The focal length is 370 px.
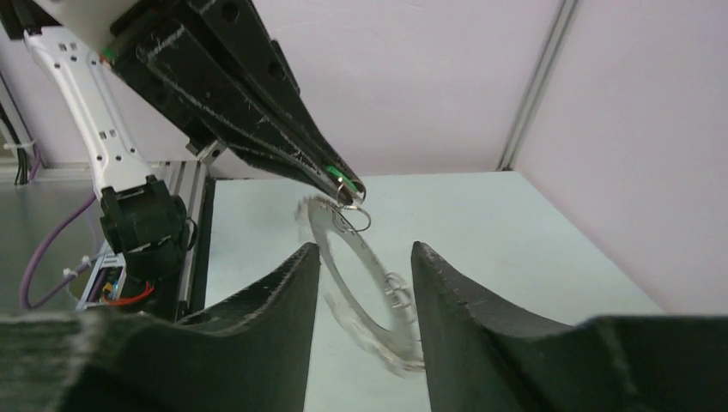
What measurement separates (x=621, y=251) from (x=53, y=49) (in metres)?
0.884

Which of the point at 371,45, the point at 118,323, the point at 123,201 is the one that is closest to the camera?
the point at 118,323

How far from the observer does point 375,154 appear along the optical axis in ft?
2.859

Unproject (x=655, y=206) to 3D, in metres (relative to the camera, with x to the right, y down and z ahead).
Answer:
(0.478, -0.002, 0.606)

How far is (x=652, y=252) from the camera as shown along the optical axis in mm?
613

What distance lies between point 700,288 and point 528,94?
1.658ft

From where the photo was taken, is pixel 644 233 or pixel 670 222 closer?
pixel 670 222

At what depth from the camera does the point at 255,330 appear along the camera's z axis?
6.6cm

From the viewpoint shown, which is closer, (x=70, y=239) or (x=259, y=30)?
(x=259, y=30)

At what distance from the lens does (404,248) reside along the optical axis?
639 millimetres

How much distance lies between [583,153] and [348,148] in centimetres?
49.0

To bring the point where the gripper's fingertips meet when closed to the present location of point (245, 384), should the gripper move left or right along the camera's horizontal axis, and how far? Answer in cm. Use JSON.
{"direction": "left", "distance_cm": 2.0}

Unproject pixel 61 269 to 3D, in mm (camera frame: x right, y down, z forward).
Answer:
(-429, 88, 513)

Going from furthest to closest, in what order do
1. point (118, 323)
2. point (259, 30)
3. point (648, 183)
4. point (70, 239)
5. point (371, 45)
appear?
point (371, 45), point (648, 183), point (70, 239), point (259, 30), point (118, 323)

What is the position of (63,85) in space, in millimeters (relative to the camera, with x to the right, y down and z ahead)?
(-337, -135, 405)

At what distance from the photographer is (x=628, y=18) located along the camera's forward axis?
24.94 inches

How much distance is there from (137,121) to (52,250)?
0.284 metres

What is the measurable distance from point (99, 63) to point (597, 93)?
80.4 centimetres

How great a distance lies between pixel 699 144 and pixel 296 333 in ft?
2.252

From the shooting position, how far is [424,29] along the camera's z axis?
0.719m

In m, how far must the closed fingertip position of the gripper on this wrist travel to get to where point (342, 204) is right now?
0.069

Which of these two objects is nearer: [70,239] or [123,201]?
[123,201]

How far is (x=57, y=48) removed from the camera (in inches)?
15.79

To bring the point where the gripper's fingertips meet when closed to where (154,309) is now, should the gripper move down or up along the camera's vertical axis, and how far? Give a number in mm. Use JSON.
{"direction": "down", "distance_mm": 114}

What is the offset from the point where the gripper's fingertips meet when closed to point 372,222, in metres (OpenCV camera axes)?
(0.010, 0.011, 0.533)

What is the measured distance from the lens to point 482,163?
96.4cm

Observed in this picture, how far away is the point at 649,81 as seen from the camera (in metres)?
0.605
